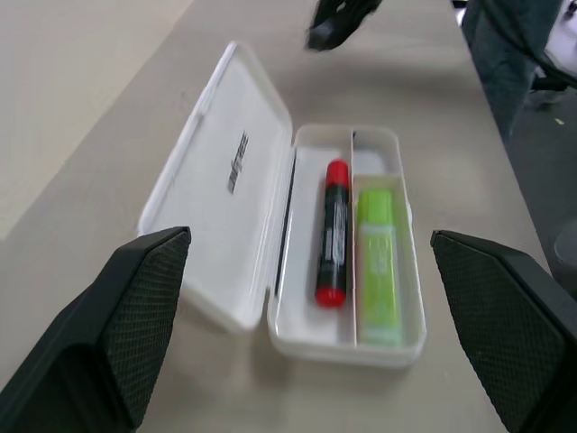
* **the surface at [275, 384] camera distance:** 19 cm
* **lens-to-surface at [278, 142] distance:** 29 cm
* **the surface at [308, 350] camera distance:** 19 cm
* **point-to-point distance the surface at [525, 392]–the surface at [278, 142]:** 25 cm
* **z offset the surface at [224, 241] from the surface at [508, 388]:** 12 cm
